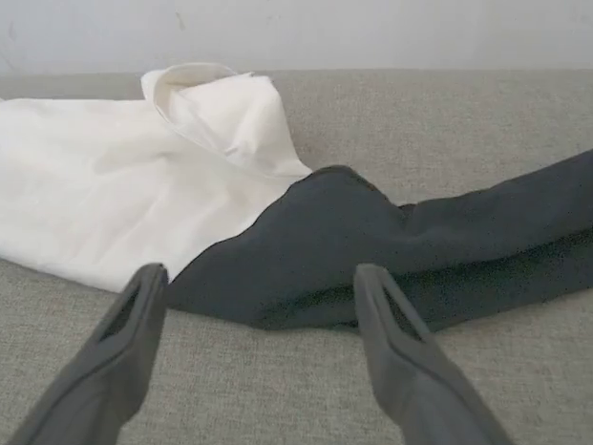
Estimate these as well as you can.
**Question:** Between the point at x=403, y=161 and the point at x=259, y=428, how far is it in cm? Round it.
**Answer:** 18

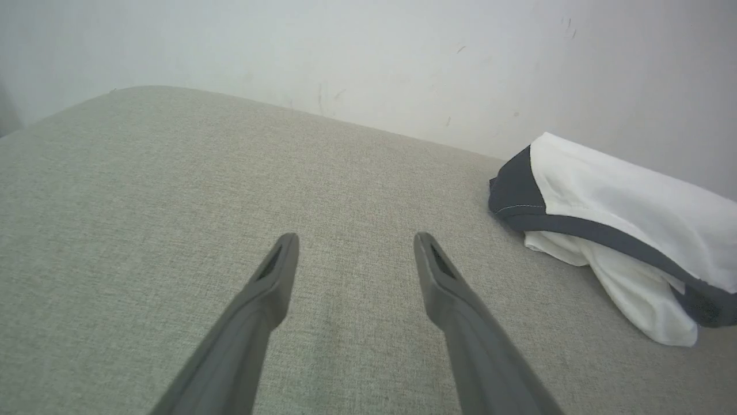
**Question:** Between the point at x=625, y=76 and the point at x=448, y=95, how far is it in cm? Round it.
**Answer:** 32

